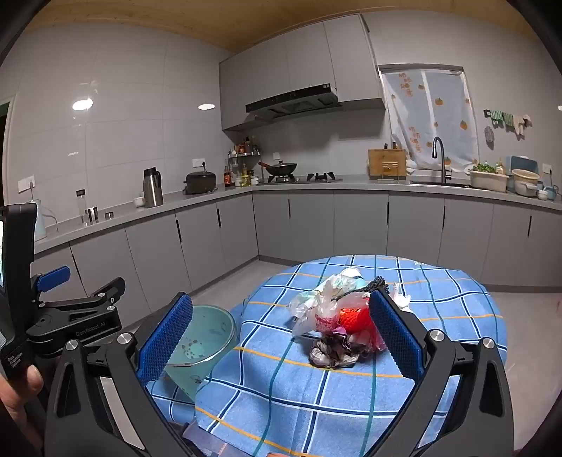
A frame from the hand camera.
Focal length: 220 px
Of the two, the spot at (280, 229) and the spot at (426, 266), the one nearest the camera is the spot at (426, 266).
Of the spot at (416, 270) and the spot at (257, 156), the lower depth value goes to the spot at (416, 270).
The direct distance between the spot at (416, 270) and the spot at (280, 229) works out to 4.9 feet.
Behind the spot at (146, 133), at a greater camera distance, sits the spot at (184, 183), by 1.5 feet.
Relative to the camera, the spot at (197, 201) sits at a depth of 5.0 feet.
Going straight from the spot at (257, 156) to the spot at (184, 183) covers 3.2 feet.
